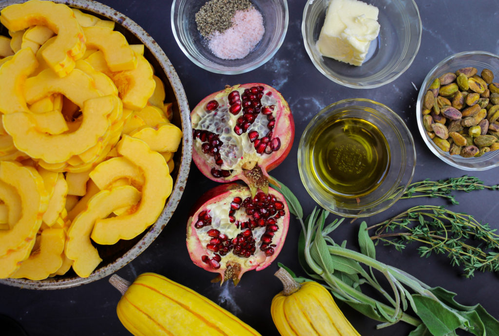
Identify whichever of the pomegranate half at (241, 134) and the yellow squash slice at (64, 140) lies farther from the camera.

the pomegranate half

What's the spatial distance between the pomegranate half at (241, 134) and the small glass bowl at (391, 176) (centimeters)?

14.1 centimeters

How far apart, point to point, are the glass bowl rim at (392, 189) and the yellow squash slice at (64, 140) (centimeters)?

26.7 centimeters

the camera and the glass bowl rim at (392, 189) less than 81 centimeters apart? Return a boolean.

true

